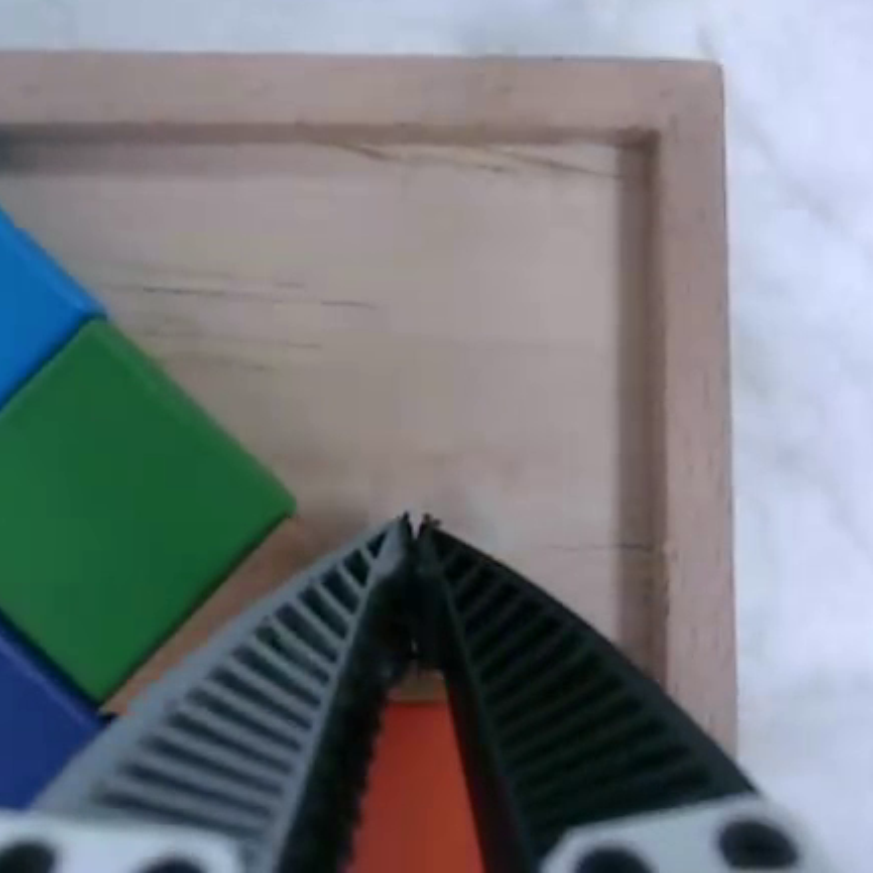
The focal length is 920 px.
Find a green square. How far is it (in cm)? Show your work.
Position in the image: (99, 505)
Endpoints: (2, 412), (195, 604)
Size in pixels = sqrt((195 - 2)^2 + (604 - 412)^2) = 272 px
True size: about 3.3 cm
Distance from the camera = focal length * true size / size in pixels = 920 * 3.3 / 272 = 11.2 cm
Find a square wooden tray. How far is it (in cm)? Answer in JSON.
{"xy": [432, 277], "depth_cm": 11.9}
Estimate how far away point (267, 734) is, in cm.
9.1
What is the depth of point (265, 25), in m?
0.119
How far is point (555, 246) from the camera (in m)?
0.120
